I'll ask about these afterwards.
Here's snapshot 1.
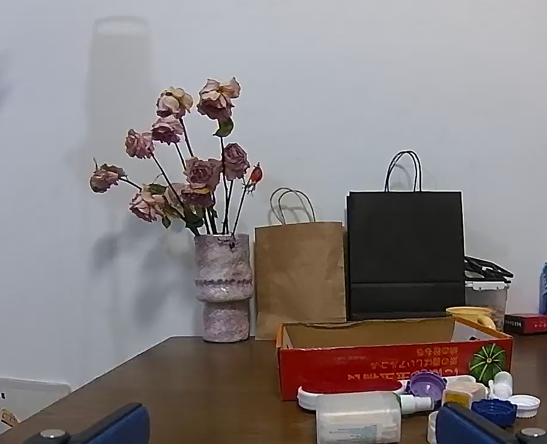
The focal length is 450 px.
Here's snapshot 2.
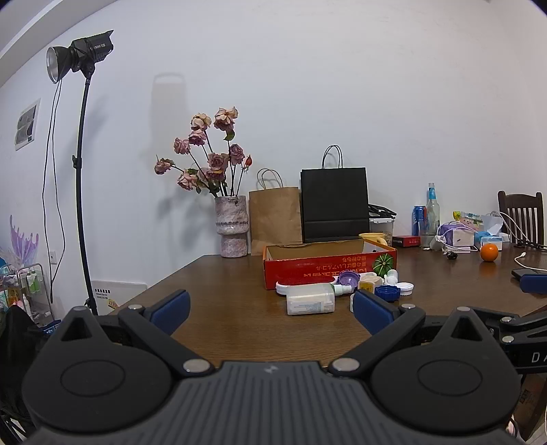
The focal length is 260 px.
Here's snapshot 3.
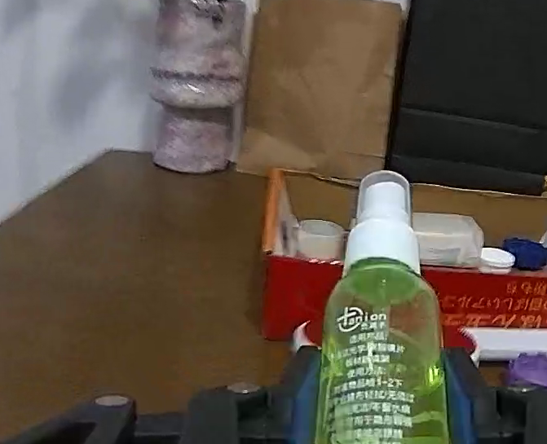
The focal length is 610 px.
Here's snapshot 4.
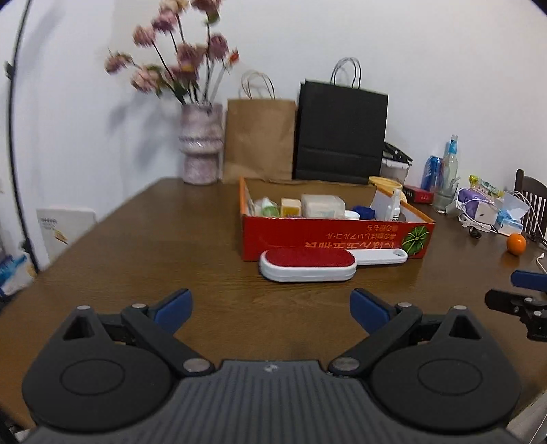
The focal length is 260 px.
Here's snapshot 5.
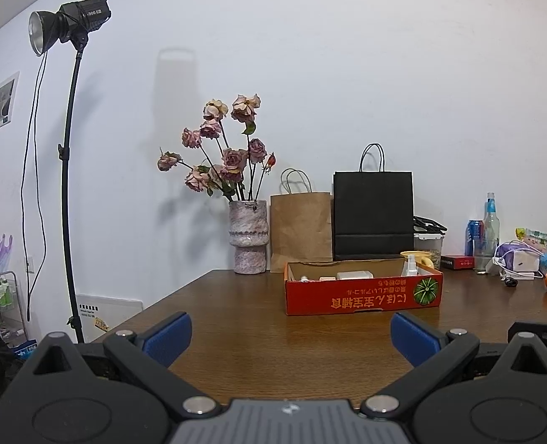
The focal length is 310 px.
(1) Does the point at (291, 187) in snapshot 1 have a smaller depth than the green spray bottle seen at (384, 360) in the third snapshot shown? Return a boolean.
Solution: False
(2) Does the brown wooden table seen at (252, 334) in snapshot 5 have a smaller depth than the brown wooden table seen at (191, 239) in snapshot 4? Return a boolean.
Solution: False
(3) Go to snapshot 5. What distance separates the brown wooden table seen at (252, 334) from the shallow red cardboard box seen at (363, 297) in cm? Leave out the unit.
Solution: 22.9
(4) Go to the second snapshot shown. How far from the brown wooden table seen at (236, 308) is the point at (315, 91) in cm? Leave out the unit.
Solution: 97.7
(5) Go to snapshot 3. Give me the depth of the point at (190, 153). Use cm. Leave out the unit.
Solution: 84.9
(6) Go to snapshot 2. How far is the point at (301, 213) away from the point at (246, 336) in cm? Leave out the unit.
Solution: 68.7
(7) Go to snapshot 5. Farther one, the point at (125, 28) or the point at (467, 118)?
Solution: point at (125, 28)
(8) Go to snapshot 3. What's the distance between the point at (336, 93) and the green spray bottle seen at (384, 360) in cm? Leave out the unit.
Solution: 72.6
